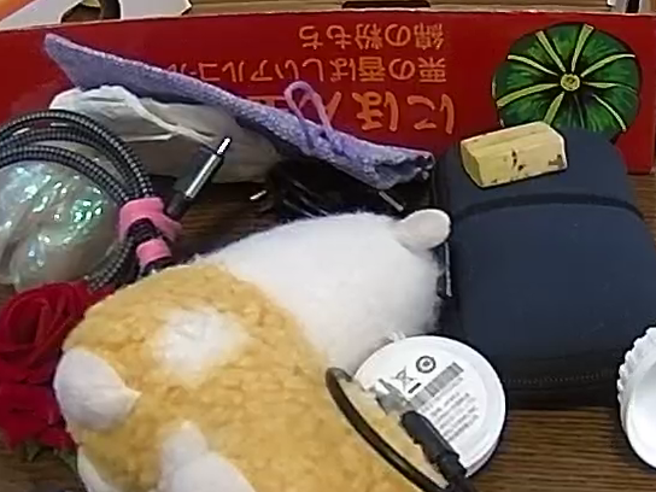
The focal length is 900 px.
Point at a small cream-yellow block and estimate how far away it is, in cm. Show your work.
Location: (511, 154)
Edges: (464, 166), (562, 141)
Apparent span = √((562 - 464)² + (166 - 141)²) = 101 px
Physical span ≈ 3.5 cm
Depth = focal length × physical span / apparent span = 900 × 3.5 / 101 = 31.2 cm
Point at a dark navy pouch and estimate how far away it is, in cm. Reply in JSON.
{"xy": [558, 279], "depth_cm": 25.6}
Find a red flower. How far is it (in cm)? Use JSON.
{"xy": [10, 388], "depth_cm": 24.0}
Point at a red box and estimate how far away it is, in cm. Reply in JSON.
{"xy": [432, 29], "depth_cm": 34.2}
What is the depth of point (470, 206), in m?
0.296
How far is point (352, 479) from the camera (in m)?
0.175
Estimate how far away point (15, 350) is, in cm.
24.8
